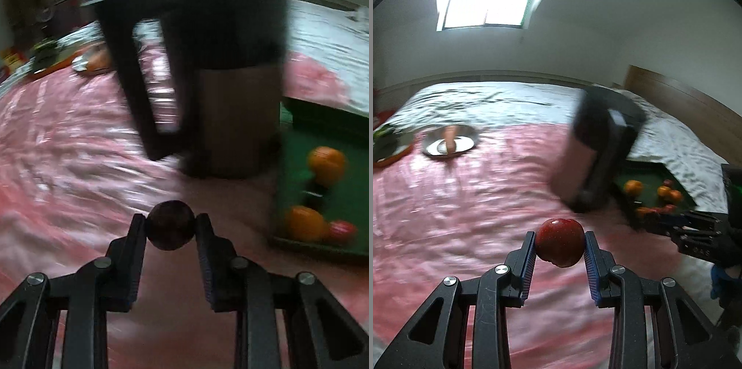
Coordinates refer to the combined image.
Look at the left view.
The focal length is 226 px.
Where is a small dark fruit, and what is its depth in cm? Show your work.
Pixel: (171, 225)
Edges: (170, 200), (170, 251)
Size in pixels = 251 - 200 = 51 px
Real size ~ 2.7 cm
Depth = focal length * real size / size in pixels = 226 * 2.7 / 51 = 12.0 cm
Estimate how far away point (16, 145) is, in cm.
34.5
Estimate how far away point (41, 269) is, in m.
0.177
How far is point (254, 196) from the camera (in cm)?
23.6
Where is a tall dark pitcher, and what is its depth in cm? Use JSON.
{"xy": [224, 69], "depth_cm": 15.6}
